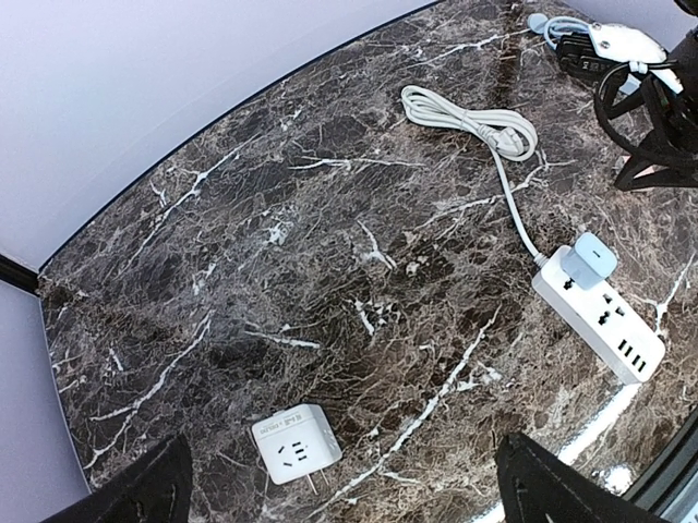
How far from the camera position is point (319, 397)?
34.8 cm

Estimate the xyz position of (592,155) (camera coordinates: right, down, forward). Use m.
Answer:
(0.321, -0.137, 0.388)

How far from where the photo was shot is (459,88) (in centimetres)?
46.6

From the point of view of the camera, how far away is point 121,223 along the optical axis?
494mm

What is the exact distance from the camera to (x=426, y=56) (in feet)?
1.656

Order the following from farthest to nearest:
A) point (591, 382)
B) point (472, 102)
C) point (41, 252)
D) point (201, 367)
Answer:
point (41, 252) > point (472, 102) > point (201, 367) > point (591, 382)

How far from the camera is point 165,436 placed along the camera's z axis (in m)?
0.360

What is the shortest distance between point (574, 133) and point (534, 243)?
184mm

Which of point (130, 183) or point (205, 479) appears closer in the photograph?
point (205, 479)

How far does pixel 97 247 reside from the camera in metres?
0.489

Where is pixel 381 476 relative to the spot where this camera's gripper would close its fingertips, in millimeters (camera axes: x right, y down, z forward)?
(36, 144, 215)

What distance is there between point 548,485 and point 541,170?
415 millimetres

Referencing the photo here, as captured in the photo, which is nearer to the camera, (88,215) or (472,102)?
(472,102)

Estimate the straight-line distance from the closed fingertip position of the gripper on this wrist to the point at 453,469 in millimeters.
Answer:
265

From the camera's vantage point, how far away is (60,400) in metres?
0.404

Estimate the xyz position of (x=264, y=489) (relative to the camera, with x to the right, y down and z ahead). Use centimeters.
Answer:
(-7.5, 22.6, 32.0)

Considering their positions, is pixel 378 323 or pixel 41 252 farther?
pixel 41 252

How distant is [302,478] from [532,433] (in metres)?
0.223

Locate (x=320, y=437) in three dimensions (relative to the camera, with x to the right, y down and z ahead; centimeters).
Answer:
(-1.6, 14.3, 28.4)

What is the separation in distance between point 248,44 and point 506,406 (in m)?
0.581

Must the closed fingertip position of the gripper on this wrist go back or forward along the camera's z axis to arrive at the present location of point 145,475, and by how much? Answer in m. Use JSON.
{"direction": "back", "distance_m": 0.024}

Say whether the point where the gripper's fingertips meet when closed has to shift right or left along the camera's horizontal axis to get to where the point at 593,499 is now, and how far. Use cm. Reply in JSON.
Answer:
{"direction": "right", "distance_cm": 4.8}

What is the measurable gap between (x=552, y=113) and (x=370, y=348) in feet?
1.279

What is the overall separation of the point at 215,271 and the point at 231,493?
25.1cm

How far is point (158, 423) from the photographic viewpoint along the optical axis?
14.45 inches

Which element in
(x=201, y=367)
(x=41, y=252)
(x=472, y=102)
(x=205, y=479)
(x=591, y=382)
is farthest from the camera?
(x=41, y=252)

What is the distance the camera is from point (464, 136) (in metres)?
0.432
